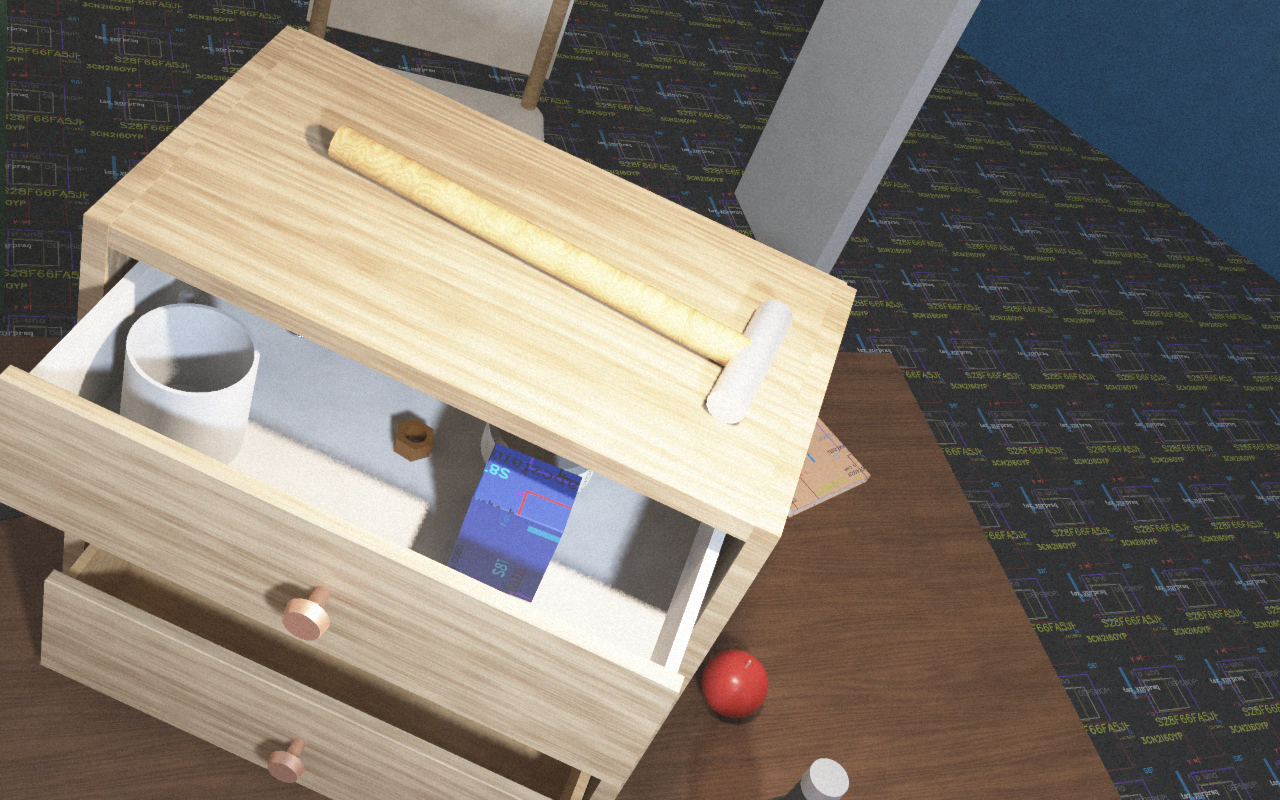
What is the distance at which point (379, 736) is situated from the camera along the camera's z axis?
104.0cm

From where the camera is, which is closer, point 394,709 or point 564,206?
point 564,206

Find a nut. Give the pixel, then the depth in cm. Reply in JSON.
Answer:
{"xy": [417, 433], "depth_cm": 102.4}

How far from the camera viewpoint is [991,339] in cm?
330.7

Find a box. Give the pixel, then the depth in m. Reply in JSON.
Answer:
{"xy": [514, 522], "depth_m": 0.912}

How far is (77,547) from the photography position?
1121 mm

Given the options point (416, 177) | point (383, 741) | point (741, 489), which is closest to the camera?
point (741, 489)

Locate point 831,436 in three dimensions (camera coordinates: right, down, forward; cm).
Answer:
(21.3, 4.1, 159.4)

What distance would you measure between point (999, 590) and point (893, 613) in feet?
0.476

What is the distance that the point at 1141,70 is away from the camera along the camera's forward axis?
3.920 meters

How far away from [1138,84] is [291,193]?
3.461 m

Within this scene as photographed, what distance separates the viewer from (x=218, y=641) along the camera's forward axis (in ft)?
3.859

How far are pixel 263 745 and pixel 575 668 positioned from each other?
1.259ft

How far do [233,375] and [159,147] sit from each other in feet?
0.519

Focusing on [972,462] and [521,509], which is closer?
[521,509]

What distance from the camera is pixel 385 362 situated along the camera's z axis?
894 mm

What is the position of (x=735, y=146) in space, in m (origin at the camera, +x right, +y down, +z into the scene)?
(0.234, -0.621, 3.511)

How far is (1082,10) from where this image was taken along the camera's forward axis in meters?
3.960

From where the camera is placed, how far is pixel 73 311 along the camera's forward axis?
250.4 centimetres
